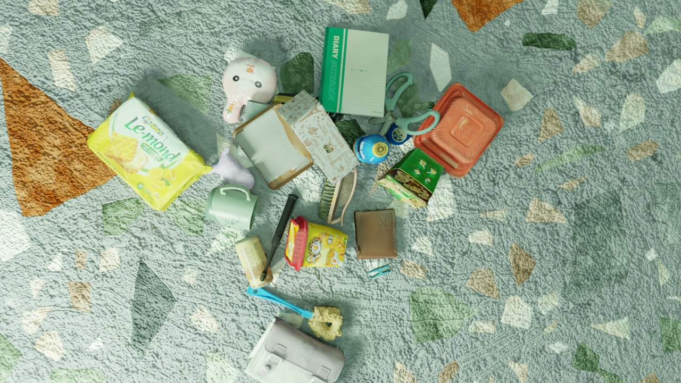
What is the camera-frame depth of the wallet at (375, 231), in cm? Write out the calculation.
Edge pixels: (375, 209), (375, 259)
Physical size across the view ≈ 11.8 cm
Size in the image = 259 - 209 = 50 px
Focal length ≈ 490 px
Depth = focal length × physical size / size in the image = 490 × 11.8 / 50 = 115.6 cm
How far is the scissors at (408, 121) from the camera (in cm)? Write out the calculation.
Edge pixels: (392, 77), (430, 131)
Physical size across the view ≈ 15.3 cm
Size in the image = √((430 - 392)² + (131 - 77)²) = 66 px
Depth = focal length × physical size / size in the image = 490 × 15.3 / 66 = 113.6 cm
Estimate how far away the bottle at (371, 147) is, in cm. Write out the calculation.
Edge pixels: (353, 149), (389, 149)
Physical size across the view ≈ 7.8 cm
Size in the image = 389 - 353 = 36 px
Depth = focal length × physical size / size in the image = 490 × 7.8 / 36 = 106.2 cm
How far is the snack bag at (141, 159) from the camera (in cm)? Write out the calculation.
Edge pixels: (108, 116), (184, 190)
Physical size across the view ≈ 23.9 cm
Size in the image = √((184 - 108)² + (190 - 116)²) = 106 px
Depth = focal length × physical size / size in the image = 490 × 23.9 / 106 = 110.5 cm
